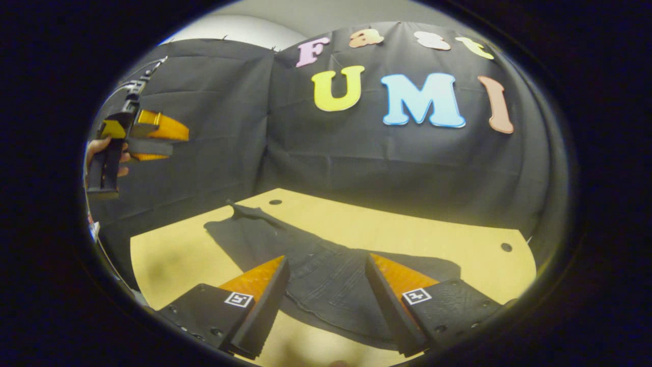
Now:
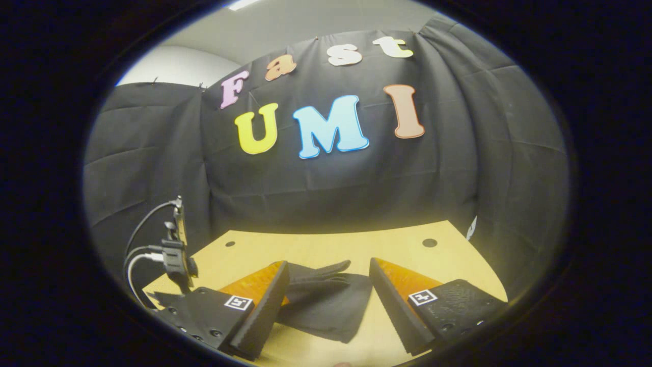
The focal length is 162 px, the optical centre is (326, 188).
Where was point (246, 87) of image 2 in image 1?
[327, 51]
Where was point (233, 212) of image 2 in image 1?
[287, 170]
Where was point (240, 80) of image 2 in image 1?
[320, 45]
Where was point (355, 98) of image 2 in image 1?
[451, 77]
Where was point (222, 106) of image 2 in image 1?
[298, 65]
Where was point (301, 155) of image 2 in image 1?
[386, 120]
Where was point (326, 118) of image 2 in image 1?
[419, 89]
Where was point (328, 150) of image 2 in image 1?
[419, 120]
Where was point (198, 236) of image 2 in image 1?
[240, 188]
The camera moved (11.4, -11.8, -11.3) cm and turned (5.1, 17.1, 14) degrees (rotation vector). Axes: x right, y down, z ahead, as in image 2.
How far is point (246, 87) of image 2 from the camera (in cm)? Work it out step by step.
Match in image 1: (327, 51)
Lens distortion: too large to triangulate
Estimated depth ≈ 78.3 cm
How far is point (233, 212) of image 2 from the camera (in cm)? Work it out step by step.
Match in image 1: (287, 170)
Lens distortion: too large to triangulate
Estimated depth ≈ 96.3 cm
